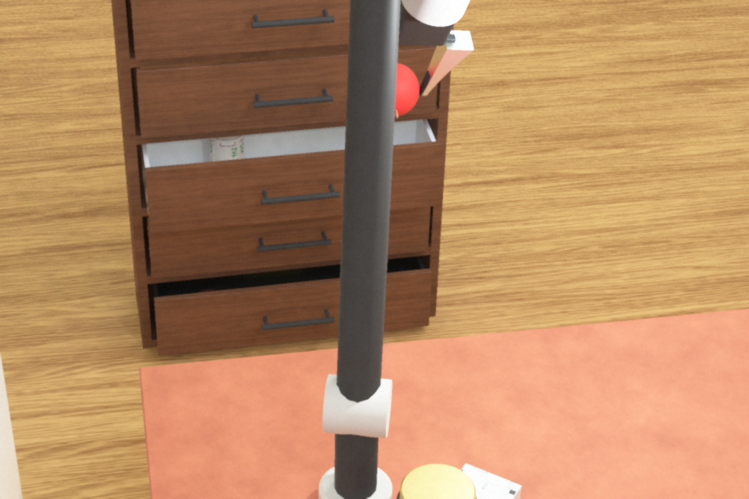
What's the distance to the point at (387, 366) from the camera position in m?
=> 1.99 m
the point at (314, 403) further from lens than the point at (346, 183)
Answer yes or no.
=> Yes
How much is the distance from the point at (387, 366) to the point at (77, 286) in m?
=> 1.37 m
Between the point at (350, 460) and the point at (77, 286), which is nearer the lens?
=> The point at (350, 460)
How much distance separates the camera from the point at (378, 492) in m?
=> 1.76 m
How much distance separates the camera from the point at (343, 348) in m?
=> 1.65 m
